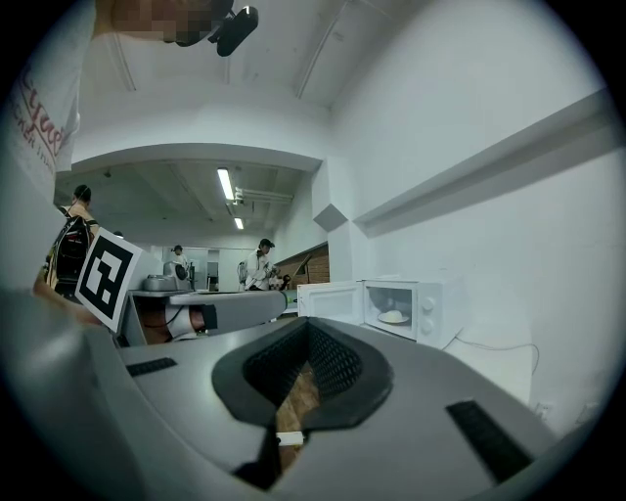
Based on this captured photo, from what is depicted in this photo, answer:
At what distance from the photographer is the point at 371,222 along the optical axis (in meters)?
1.222

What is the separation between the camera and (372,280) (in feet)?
2.370

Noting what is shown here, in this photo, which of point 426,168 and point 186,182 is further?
point 186,182

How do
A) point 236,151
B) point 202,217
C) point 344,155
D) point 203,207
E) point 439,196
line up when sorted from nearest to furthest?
point 439,196 < point 236,151 < point 344,155 < point 203,207 < point 202,217

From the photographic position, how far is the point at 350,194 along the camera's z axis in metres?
1.243

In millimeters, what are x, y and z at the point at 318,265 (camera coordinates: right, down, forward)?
(135, 339, 2470)

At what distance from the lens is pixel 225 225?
5.789 metres

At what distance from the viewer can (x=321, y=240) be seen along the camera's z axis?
6.430ft

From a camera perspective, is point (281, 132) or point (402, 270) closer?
point (402, 270)

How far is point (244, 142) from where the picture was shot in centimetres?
111.7

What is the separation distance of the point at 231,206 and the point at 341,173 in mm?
3858

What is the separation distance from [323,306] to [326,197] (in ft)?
3.122

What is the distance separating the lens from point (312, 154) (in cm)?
134.1

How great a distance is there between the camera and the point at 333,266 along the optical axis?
1.464m

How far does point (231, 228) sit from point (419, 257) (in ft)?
21.367

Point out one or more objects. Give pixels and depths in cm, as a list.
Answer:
- microwave (404, 306): 77.8 cm

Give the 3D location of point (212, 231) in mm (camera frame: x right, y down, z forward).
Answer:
(-4130, -599, 5592)

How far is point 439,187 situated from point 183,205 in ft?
21.508
